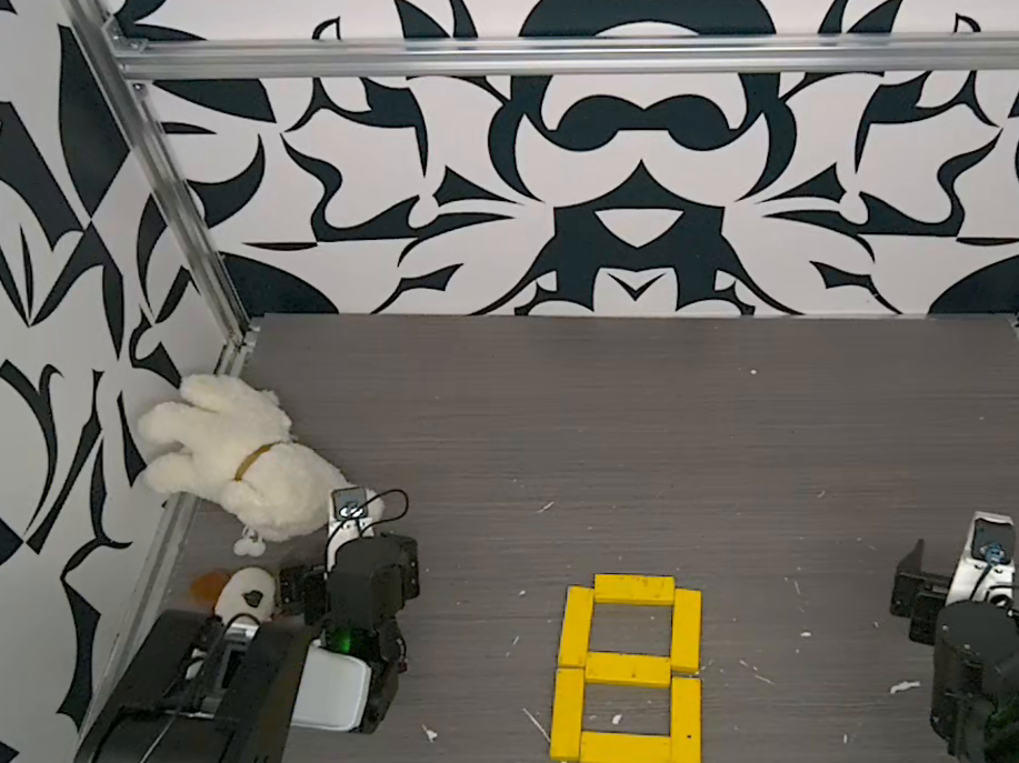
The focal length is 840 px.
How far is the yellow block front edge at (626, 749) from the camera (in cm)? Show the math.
Opposite edges: (580, 749), (672, 749)
True span ≈ 9.3 cm
Span in pixels = 672 - 580 = 92 px
Distance = focal length * true span / span in pixels = 840 * 9.3 / 92 = 84.9 cm
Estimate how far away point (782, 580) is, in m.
0.98
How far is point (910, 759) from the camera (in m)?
0.84
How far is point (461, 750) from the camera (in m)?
0.85
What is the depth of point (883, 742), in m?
0.86
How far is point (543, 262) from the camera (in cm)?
119.7
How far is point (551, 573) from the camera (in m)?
0.98
